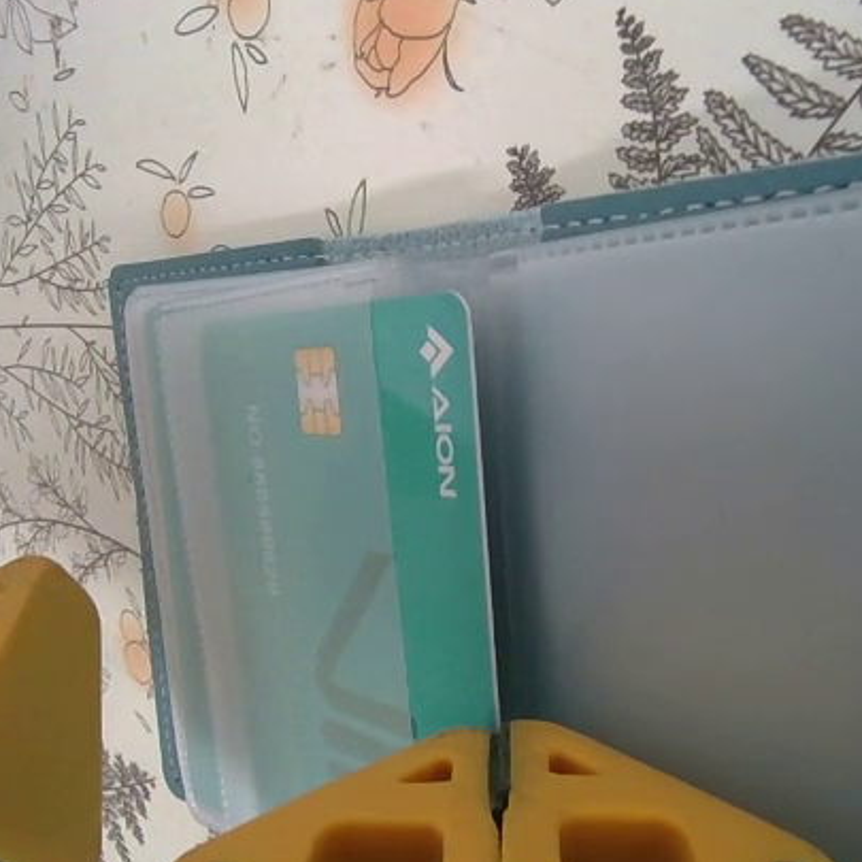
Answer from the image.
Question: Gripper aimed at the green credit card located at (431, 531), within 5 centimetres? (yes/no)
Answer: Yes

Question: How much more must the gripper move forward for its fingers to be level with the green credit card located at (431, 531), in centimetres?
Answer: 1.4

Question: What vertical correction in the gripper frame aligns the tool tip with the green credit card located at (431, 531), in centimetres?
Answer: up 2.3

